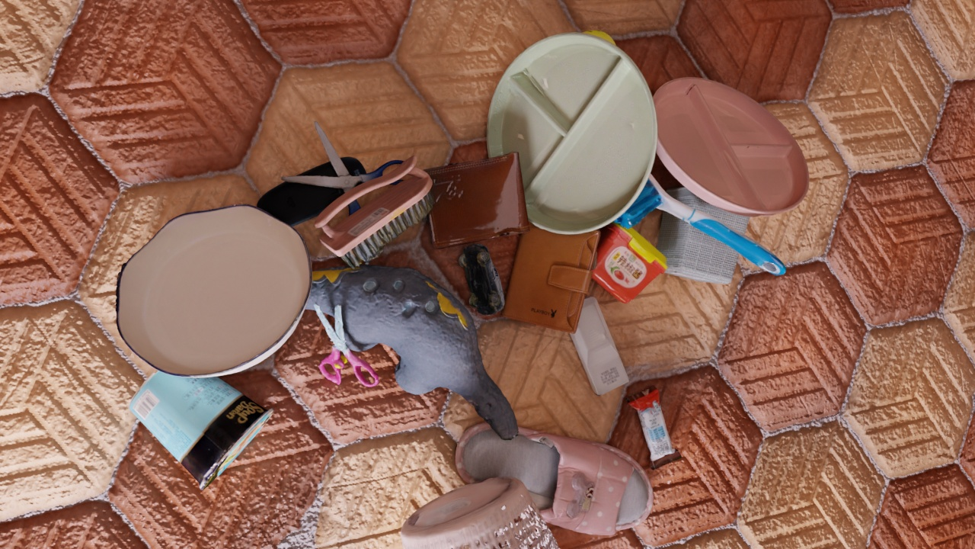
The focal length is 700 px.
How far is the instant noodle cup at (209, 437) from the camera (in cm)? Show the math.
Opposite edges: (152, 375), (238, 456)
True size across the line of sight ~ 13.0 cm
Size in the image = sqrt((238 - 152)**2 + (456 - 375)**2) = 118 px
Distance from the camera = focal length * true size / size in the image = 700 * 13.0 / 118 = 77.1 cm
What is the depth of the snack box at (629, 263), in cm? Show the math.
Opposite edges: (602, 230), (656, 277)
True size across the line of sight ~ 9.2 cm
Size in the image = sqrt((656 - 602)**2 + (277 - 230)**2) = 72 px
Distance from the camera = focal length * true size / size in the image = 700 * 9.2 / 72 = 89.4 cm
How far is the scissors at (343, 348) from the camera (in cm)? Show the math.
Opposite edges: (318, 305), (360, 383)
True size across the line of sight ~ 10.1 cm
Size in the image = sqrt((360 - 318)**2 + (383 - 305)**2) = 89 px
Distance from the camera = focal length * true size / size in the image = 700 * 10.1 / 89 = 79.4 cm
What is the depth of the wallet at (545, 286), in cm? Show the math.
Opposite edges: (593, 231), (569, 333)
True size across the line of sight ~ 12.9 cm
Size in the image = sqrt((593 - 569)**2 + (333 - 231)**2) = 105 px
Distance from the camera = focal length * true size / size in the image = 700 * 12.9 / 105 = 86.0 cm
